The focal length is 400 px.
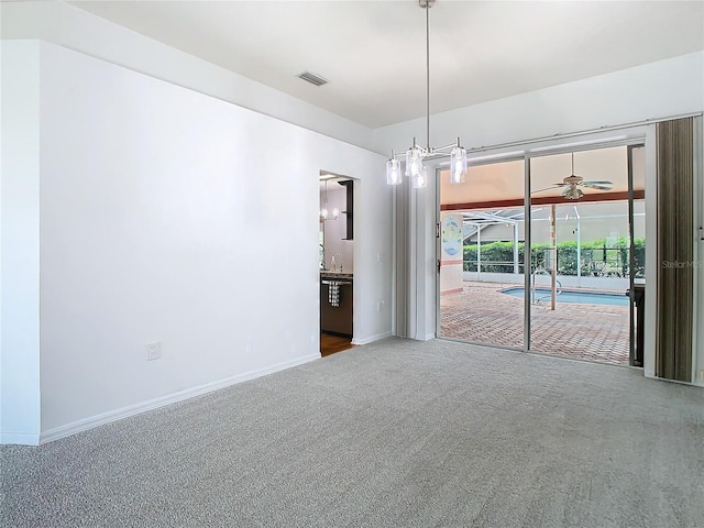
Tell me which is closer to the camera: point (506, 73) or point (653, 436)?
point (653, 436)

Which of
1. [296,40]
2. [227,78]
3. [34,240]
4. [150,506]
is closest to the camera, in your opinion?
[150,506]

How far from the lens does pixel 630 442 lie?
2.46m

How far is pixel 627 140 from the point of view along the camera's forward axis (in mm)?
4043

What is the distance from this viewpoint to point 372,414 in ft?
9.58

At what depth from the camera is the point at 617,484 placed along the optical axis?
2.01 metres

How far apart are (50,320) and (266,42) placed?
269cm

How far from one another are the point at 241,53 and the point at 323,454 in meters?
3.38

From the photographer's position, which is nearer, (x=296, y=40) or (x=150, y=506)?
(x=150, y=506)

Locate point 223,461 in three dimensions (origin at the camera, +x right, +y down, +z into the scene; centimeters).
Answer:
(-72, 112, 225)

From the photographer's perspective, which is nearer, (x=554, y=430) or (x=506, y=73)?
(x=554, y=430)

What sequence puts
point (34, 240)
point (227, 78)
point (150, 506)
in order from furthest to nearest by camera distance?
1. point (227, 78)
2. point (34, 240)
3. point (150, 506)

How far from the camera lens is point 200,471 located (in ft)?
7.04

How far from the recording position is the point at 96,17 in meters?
3.04

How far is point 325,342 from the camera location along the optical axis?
534cm

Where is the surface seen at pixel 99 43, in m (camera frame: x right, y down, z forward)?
(-1.95, -1.70, 3.07)

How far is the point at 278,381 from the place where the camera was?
3701 mm

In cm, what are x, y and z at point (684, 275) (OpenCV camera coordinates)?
(298, 10, 356)

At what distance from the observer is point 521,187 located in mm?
5230

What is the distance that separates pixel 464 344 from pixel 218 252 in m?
3.27

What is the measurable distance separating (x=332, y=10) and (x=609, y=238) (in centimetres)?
377

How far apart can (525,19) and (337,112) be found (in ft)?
8.48

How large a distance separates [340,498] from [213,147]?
286cm
